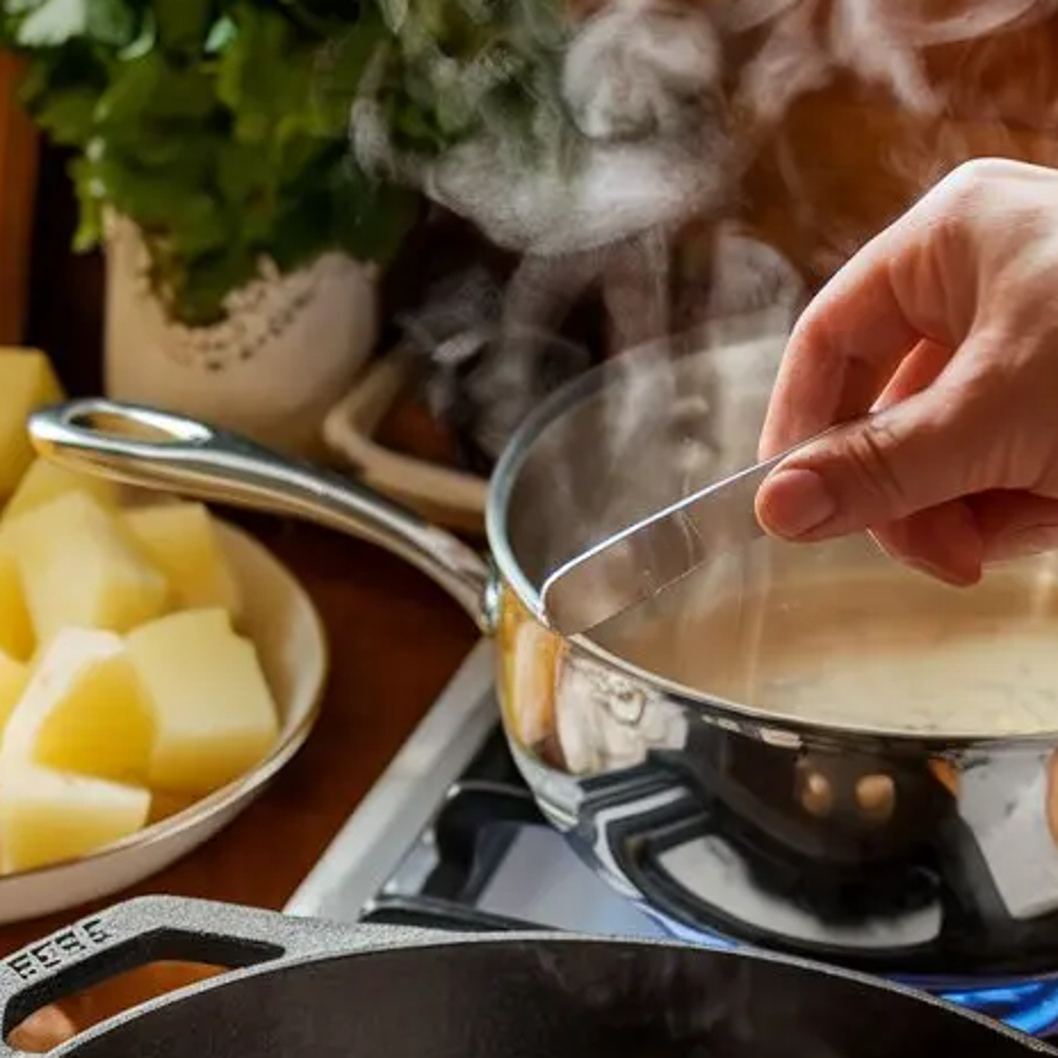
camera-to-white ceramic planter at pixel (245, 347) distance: 1.3 metres
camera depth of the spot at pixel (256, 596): 1.3 metres
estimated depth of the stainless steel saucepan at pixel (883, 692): 1.1 metres
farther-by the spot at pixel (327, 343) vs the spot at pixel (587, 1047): 0.3 metres
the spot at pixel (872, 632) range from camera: 1.1 metres
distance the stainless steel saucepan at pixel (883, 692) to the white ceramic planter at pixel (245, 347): 0.3 metres
